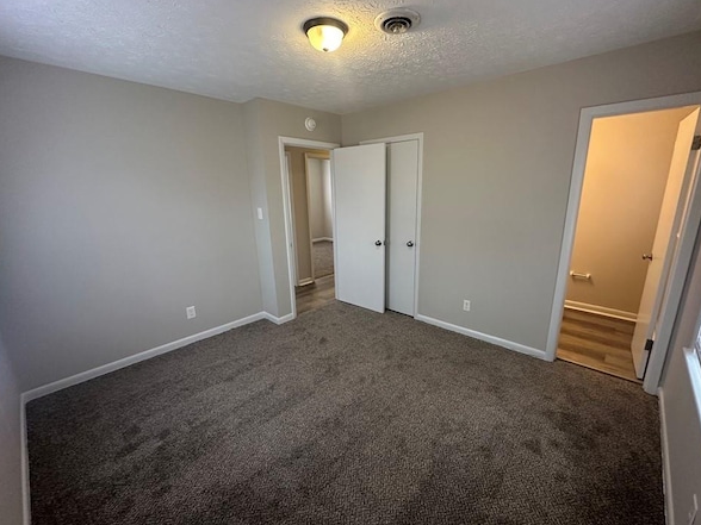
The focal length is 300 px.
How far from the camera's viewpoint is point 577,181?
7.15 ft

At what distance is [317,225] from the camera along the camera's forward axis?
8.52 m

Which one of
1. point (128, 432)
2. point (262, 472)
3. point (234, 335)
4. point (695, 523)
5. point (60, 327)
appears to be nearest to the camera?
point (695, 523)

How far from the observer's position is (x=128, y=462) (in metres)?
1.74

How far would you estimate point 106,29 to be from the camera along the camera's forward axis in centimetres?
170

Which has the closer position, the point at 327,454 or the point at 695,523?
the point at 695,523

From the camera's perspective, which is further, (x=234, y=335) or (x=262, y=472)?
(x=234, y=335)

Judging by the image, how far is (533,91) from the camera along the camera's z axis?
228 centimetres

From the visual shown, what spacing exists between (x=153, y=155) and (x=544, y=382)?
3668mm

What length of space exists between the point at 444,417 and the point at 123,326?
8.83ft

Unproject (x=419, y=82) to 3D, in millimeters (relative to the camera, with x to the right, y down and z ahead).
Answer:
(582, -1502, 2531)

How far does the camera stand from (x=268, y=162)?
3078 millimetres

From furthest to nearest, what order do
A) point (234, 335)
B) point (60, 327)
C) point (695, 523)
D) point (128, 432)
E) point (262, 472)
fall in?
point (234, 335)
point (60, 327)
point (128, 432)
point (262, 472)
point (695, 523)

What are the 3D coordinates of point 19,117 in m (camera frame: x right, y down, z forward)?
(-2.14, -0.94, 2.08)

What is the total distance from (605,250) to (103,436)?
15.7 feet

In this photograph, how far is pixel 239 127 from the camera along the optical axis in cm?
315

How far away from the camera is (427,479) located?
1558mm

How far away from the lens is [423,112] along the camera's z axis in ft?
9.56

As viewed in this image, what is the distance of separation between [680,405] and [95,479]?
123 inches

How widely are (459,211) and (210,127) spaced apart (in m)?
2.49

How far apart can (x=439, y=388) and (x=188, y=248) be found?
257 centimetres

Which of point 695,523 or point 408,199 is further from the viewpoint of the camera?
point 408,199

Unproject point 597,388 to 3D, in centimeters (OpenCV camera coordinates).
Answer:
(185, 94, 217)
